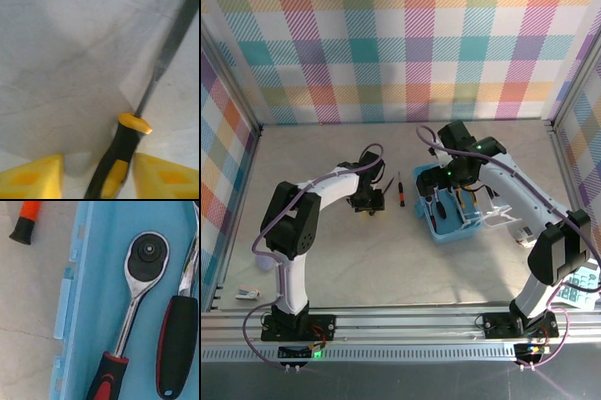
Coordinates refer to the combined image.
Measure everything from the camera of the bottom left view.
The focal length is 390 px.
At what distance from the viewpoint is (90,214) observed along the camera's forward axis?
7.67 inches

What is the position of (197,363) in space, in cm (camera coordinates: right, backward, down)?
(6.5, -25.7, 4.1)

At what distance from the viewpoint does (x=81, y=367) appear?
0.23 meters

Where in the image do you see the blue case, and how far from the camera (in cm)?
[71, 298], 19.9 cm

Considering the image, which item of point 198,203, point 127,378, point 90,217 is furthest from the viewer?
point 127,378

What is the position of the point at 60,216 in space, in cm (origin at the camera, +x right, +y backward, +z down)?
(-2.7, -27.0, -5.9)

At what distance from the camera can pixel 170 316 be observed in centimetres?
24.6

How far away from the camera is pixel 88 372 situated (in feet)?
0.85

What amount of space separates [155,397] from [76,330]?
92 millimetres

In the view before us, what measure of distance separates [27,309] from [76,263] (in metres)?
0.09

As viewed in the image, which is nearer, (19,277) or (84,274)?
(84,274)

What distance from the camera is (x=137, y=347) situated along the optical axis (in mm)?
262

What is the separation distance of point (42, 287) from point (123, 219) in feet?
0.24

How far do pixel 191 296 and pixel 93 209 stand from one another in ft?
0.30

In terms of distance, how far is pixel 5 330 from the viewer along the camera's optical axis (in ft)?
0.91

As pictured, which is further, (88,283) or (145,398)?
(145,398)

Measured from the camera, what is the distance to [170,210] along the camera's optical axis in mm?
256

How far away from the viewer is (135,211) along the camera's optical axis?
25.9 centimetres
